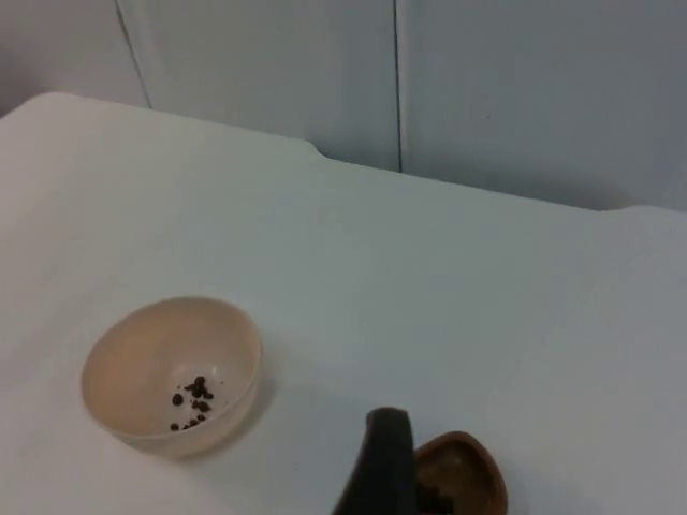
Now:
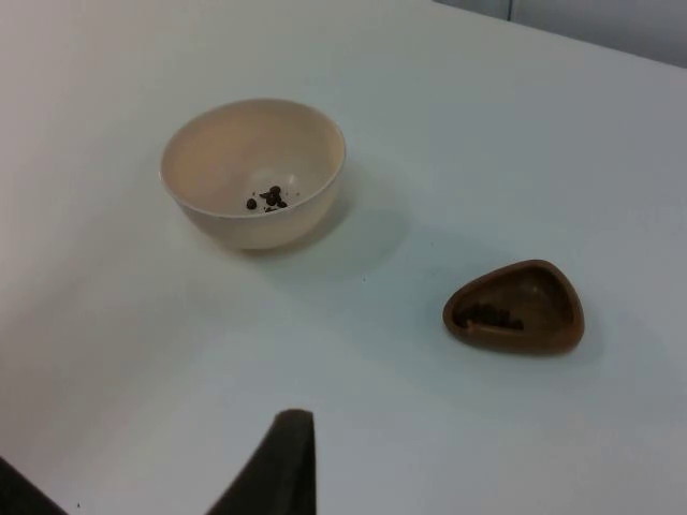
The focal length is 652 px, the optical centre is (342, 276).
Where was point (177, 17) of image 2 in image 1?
[86, 201]
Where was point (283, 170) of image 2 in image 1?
[204, 361]
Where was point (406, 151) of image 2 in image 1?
[322, 320]
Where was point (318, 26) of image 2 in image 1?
[224, 195]
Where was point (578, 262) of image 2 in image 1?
[494, 420]
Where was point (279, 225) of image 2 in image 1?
[208, 432]
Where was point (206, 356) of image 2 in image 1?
out of view
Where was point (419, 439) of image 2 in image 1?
out of view
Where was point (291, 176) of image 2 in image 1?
[213, 367]
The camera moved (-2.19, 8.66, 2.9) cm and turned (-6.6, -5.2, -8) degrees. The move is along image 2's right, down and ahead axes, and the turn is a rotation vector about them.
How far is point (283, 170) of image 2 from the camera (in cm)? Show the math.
In image 1: (204, 361)
Lens distortion: small
Corrected for the turn = (204, 361) rotated by (6.6, 5.2, 8) degrees = (260, 269)
Disparity in y = 269 - 170 = 99 px
Pixels from centre = 269 - 276 = -7 px
Depth = (focal length * move down - pixels from centre * move ahead) / disparity = (652 * 8.66 - (-7) * 2.9) / 99 = (5646.32 - (-20.3)) / 99 = 5666.62 / 99 = 57.2 cm
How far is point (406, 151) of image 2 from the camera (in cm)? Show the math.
In image 1: (322, 320)
Lens distortion: small
Corrected for the turn = (322, 320) rotated by (6.6, 5.2, 8) degrees = (380, 246)
Disparity in y = 246 - 151 = 95 px
Pixels from centre = 246 - 276 = -30 px
Depth = (focal length * move down - pixels from centre * move ahead) / disparity = (652 * 8.66 - (-30) * 2.9) / 95 = (5646.32 - (-87)) / 95 = 5733.32 / 95 = 60.4 cm
